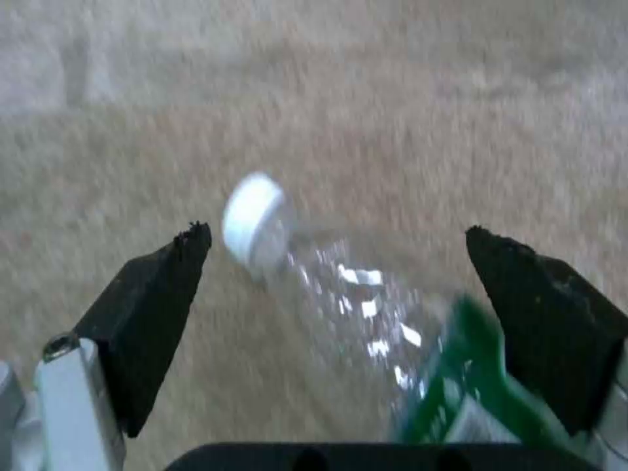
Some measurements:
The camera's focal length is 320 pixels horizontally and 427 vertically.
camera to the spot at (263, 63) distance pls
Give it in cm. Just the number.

22.4

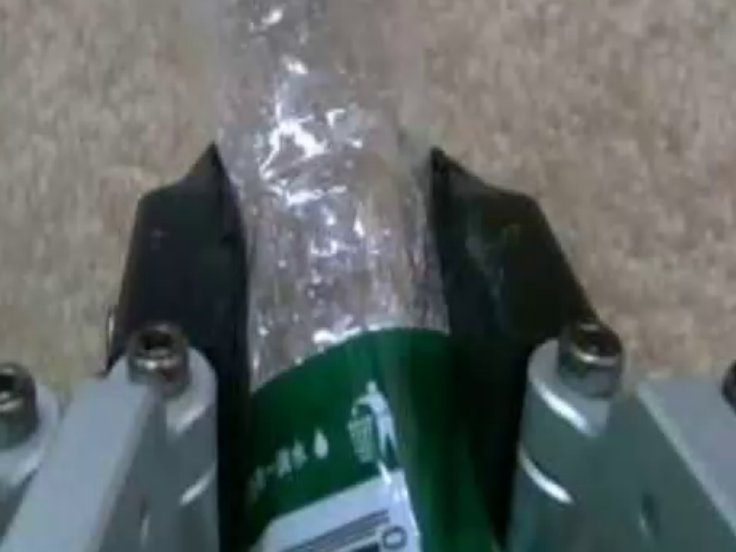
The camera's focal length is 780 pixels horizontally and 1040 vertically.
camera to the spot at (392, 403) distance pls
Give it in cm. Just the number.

9.6

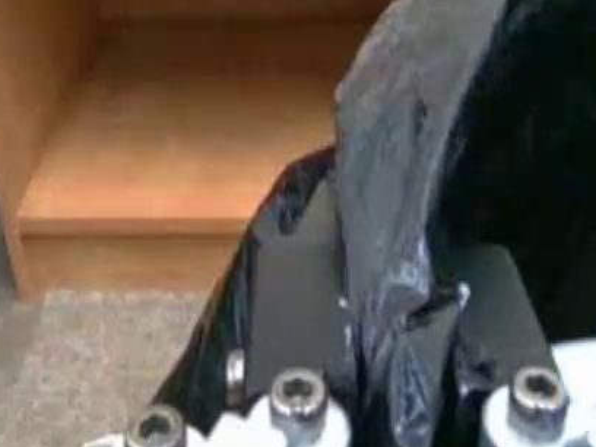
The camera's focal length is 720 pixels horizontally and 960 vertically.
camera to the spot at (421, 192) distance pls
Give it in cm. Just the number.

10.7

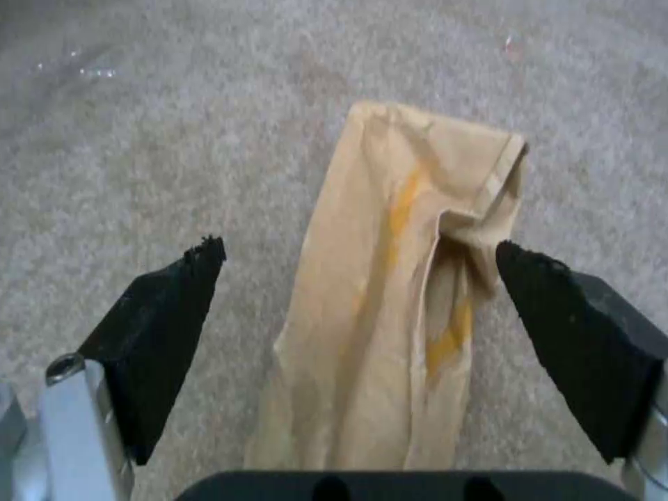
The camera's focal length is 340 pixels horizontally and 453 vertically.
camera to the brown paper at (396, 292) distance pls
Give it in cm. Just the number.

12.4

